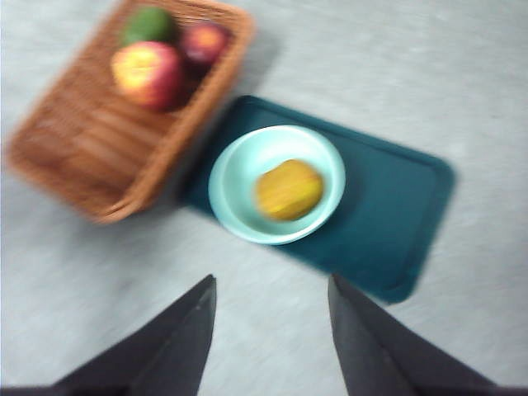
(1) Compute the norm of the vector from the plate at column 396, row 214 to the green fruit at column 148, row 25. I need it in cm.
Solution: 35.5 cm
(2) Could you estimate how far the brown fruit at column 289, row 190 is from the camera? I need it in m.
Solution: 0.352 m
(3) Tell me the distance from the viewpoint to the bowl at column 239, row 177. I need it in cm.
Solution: 38.4 cm
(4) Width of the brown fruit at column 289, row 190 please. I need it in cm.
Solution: 6.8 cm
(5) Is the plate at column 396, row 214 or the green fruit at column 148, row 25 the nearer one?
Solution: the plate
